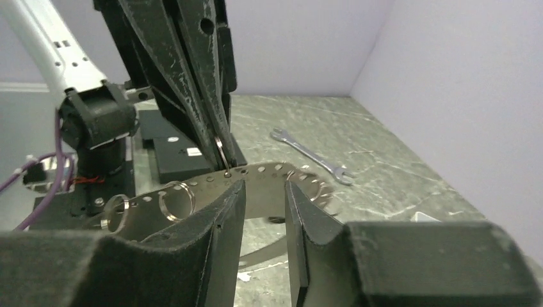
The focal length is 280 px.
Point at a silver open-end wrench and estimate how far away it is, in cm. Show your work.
Pixel: (280, 134)
Edges: (273, 129), (353, 182)
Size in the image = √((353 − 273)² + (182 − 129)²) = 96 px
Actual size ≈ 22.7 cm
Depth = focal length × actual size ÷ size in the image = 280 × 22.7 ÷ 96 = 66.2 cm
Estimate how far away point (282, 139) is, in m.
0.664
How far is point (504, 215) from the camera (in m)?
0.598
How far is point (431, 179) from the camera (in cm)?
69.4
